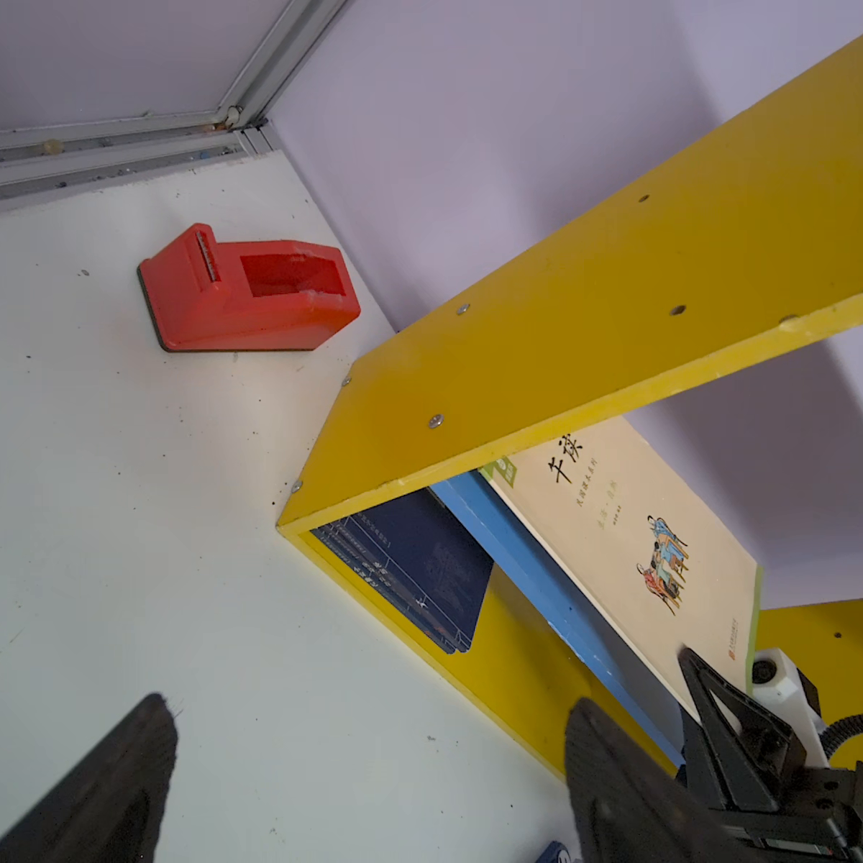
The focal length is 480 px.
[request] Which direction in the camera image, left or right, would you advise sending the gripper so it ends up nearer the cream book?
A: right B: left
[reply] A: right
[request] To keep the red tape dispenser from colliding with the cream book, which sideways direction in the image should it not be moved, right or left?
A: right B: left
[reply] A: right
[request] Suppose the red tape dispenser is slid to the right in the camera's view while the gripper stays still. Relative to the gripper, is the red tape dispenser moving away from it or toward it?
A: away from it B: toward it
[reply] B: toward it
